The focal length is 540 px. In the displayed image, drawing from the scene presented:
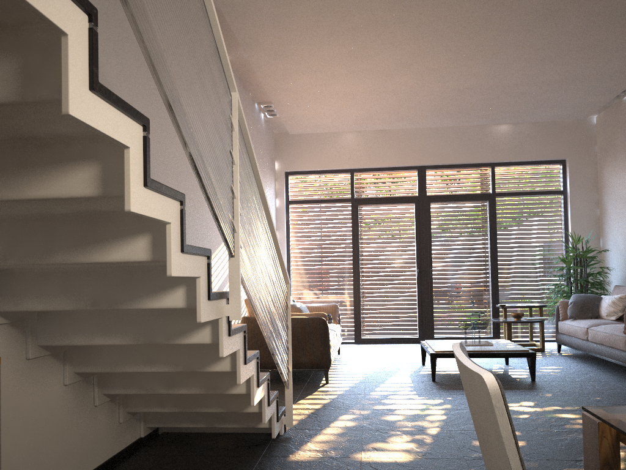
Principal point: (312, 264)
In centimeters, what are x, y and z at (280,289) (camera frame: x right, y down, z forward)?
(-21, 16, 349)

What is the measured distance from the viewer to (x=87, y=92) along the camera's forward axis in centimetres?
122

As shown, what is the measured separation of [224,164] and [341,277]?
22.8ft

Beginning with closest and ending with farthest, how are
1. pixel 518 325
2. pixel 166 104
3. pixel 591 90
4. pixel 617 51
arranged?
1. pixel 166 104
2. pixel 617 51
3. pixel 591 90
4. pixel 518 325

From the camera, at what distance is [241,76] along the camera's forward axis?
21.5 ft

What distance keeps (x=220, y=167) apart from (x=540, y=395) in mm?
3903

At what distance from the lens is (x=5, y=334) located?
2265mm

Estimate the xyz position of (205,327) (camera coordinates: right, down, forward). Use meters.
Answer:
(-0.47, 0.27, 2.36)

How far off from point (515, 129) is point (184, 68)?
26.2 feet

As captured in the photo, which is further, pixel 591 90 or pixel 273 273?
pixel 591 90

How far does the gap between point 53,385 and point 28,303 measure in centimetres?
64

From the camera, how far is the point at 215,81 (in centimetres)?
208

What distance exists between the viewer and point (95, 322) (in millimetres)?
2412

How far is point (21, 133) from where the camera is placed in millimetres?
1463

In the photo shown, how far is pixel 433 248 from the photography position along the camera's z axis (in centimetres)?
893

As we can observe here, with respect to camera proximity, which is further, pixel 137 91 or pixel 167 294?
pixel 137 91

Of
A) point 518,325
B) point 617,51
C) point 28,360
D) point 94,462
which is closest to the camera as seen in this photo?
point 28,360

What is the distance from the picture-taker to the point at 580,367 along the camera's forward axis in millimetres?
6201

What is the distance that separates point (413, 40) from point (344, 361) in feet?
12.9

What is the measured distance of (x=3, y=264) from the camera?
1840 millimetres

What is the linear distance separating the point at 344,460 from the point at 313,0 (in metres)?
3.66

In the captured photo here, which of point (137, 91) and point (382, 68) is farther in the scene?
point (382, 68)

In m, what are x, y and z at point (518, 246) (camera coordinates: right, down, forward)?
(3.33, -0.30, 8.79)
